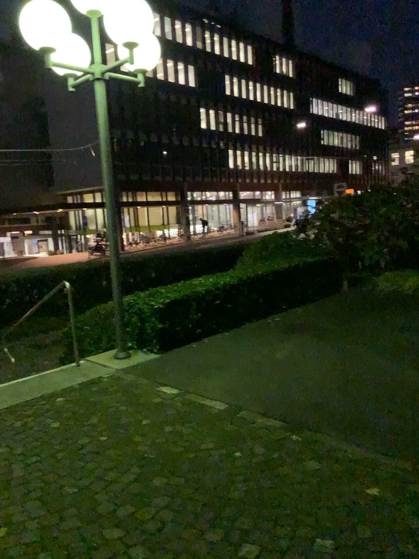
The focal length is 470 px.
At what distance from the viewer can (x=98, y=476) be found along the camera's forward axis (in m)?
2.88

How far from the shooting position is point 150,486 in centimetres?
271

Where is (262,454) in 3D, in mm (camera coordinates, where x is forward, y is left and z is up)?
(3014, -345, -1170)

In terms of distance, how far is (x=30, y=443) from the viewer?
134 inches

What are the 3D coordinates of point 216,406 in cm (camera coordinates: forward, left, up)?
(388, -6, -110)

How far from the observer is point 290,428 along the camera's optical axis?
337 cm

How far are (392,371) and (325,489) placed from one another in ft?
7.24

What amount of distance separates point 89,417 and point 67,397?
0.58 m

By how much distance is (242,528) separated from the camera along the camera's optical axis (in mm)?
2291

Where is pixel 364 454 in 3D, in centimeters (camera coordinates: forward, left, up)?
(292, -98, -113)

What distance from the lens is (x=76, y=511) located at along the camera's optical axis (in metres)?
2.54

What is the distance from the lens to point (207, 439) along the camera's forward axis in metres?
3.29

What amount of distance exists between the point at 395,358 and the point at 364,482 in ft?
8.21

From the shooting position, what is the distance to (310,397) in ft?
12.9

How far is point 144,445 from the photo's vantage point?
10.7 feet
